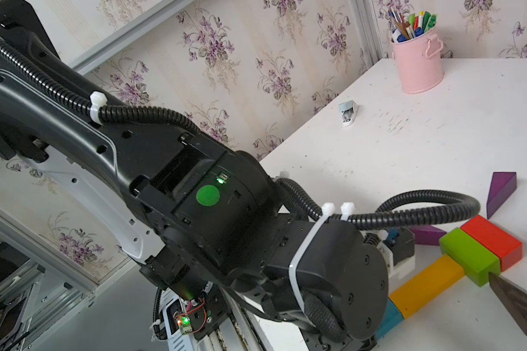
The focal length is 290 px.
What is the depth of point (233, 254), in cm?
20.1
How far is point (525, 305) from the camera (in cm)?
28.9
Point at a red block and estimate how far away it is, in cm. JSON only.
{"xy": [481, 228], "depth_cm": 35.8}
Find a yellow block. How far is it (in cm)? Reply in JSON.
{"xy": [420, 290], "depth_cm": 35.8}
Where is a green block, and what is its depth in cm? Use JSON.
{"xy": [481, 263], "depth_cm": 33.2}
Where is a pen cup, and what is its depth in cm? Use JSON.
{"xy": [417, 53], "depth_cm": 62.9}
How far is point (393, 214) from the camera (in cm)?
17.9
